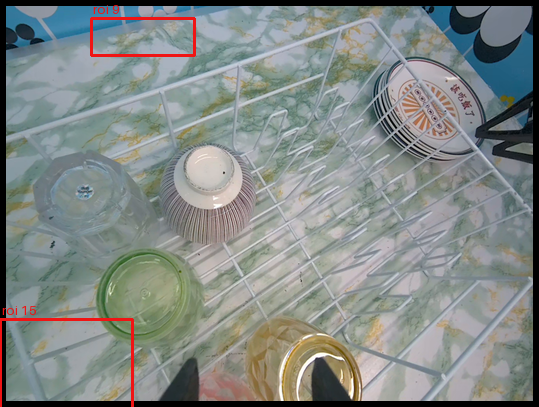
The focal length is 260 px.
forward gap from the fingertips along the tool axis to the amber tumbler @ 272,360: 7.8 centimeters.
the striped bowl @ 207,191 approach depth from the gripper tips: 17.5 centimeters.
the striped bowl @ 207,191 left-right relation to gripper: Left.
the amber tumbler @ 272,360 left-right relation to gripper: Right.
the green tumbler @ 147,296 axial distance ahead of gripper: 8.3 centimeters.
